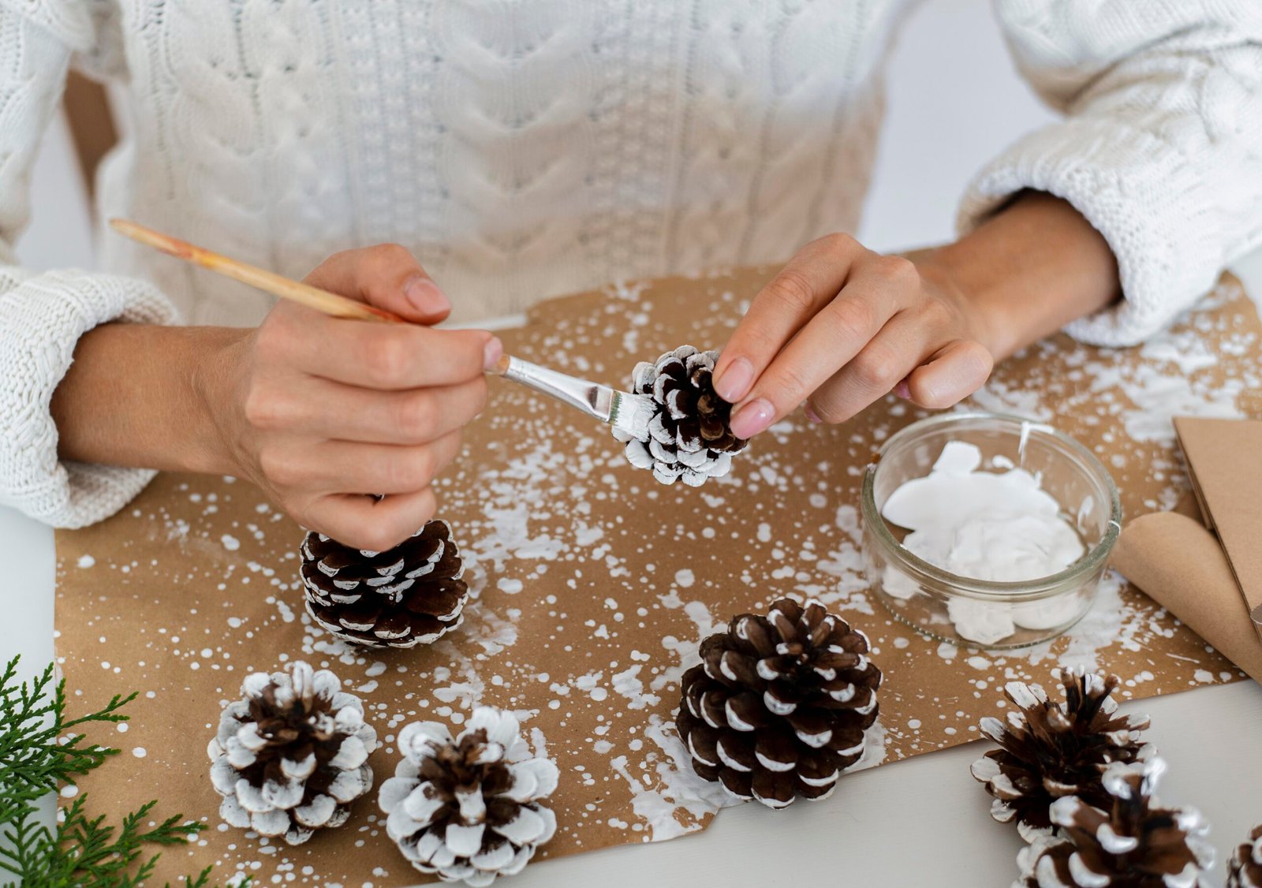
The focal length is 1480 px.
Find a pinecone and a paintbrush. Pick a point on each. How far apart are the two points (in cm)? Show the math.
Pinecone: at (780, 704), depth ≈ 43.1 cm
Paintbrush: at (341, 307), depth ≈ 44.8 cm
Difference in the image plane ≈ 17.6 cm
Depth difference = 44.8 - 43.1 = 1.7 cm
Total distance = sqrt(difference in the image plane^2 + depth difference^2) = sqrt(17.6^2 + 1.7^2) = 17.7 cm
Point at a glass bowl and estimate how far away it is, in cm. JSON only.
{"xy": [976, 597], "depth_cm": 49.0}
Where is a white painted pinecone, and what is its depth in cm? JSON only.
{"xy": [292, 753], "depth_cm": 42.9}
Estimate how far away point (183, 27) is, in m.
0.641
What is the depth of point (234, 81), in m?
0.665
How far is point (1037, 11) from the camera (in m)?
0.661
